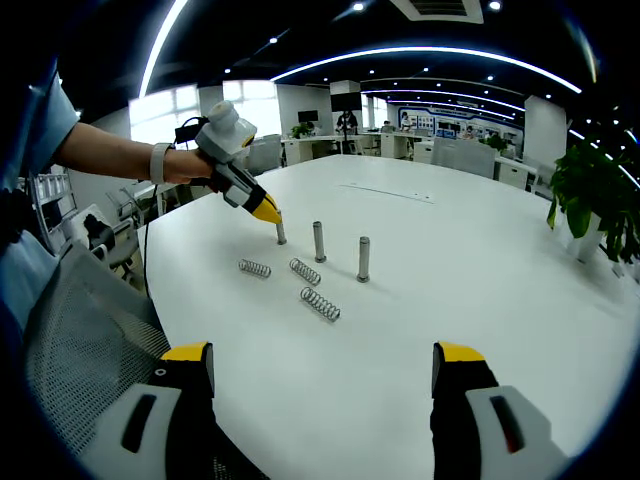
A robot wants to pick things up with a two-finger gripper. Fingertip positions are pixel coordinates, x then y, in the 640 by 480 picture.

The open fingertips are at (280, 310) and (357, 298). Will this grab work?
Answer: No

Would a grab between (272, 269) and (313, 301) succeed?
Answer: No

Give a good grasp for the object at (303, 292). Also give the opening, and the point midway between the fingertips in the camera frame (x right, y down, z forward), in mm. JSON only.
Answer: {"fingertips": [[299, 290], [344, 320]], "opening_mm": 72, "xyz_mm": [-4, 66, 230]}

